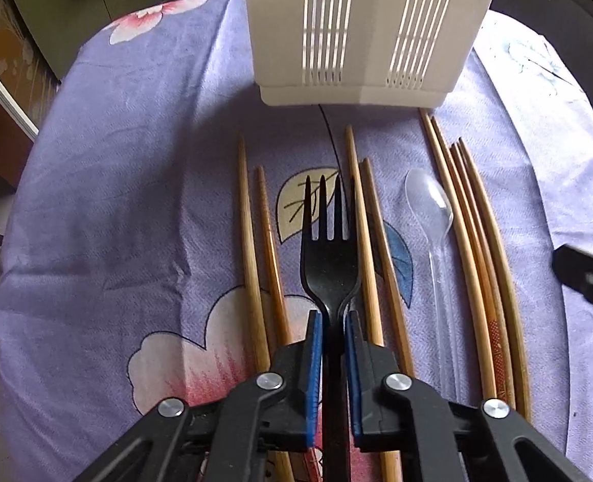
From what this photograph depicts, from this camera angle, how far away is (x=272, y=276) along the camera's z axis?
161mm

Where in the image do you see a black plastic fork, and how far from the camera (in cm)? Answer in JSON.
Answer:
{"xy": [331, 266], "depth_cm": 13.7}

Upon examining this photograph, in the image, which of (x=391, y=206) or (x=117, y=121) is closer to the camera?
(x=391, y=206)

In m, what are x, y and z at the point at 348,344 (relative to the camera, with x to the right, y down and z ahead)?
(0.017, 0.034, 0.099)

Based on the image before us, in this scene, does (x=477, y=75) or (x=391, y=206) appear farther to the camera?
(x=477, y=75)

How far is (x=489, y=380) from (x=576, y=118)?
29.0 centimetres

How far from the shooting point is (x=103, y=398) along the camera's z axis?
14.0 centimetres

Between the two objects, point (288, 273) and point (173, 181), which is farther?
point (173, 181)

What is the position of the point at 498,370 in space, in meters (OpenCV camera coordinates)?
(0.110, 0.073, 0.138)

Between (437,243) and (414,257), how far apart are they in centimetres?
1.7

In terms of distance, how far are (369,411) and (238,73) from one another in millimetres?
235

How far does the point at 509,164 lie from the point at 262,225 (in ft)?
0.59

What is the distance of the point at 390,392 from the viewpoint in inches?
2.83

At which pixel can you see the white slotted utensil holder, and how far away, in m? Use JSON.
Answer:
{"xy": [375, 7], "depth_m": 0.127}

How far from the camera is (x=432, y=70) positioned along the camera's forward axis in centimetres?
16.5

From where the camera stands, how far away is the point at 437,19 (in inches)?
5.09

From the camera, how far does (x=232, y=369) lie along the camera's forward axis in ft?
0.48

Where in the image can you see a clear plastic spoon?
[429,206]

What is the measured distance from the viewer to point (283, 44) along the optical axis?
0.497ft

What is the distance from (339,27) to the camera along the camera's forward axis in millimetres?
141
